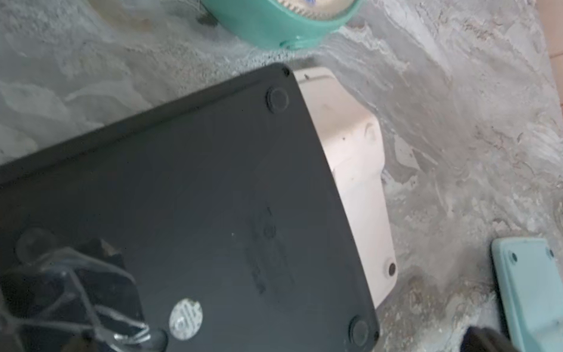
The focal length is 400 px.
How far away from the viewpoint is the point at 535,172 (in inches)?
18.61

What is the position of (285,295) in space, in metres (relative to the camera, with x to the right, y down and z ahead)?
(0.002, 0.043, 0.166)

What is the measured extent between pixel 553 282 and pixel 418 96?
0.778 feet

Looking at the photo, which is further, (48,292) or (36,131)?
(36,131)

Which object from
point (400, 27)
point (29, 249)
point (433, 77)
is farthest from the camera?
point (433, 77)

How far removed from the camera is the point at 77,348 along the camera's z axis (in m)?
0.088

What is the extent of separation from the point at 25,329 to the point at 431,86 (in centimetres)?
32.9

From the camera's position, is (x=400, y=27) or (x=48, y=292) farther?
(x=400, y=27)

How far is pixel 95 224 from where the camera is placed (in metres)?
0.121

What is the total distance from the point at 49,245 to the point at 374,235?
178mm

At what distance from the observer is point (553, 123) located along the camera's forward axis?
54.2cm

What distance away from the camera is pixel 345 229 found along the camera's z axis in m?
0.186

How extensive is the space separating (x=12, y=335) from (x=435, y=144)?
31.3 cm

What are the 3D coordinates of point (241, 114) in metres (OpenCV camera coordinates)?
(-0.016, -0.023, 0.155)

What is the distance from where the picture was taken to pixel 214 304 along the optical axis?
145mm

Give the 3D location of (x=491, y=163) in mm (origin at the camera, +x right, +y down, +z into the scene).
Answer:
(210, -14, 405)

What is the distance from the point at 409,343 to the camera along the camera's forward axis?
28.8cm

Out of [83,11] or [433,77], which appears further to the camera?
[433,77]

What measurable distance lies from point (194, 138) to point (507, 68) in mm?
454

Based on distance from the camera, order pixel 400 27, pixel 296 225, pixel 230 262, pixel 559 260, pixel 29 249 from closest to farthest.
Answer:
pixel 29 249
pixel 230 262
pixel 296 225
pixel 400 27
pixel 559 260

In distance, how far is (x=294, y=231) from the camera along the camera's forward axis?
0.555ft

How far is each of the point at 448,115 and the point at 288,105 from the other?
24.3cm

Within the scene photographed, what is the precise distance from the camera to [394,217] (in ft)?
0.960
